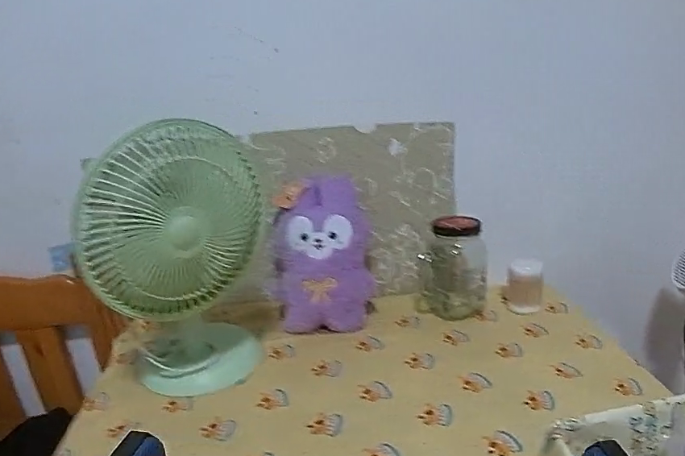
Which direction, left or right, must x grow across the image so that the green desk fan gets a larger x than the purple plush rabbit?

left

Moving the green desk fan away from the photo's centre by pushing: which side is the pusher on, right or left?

right

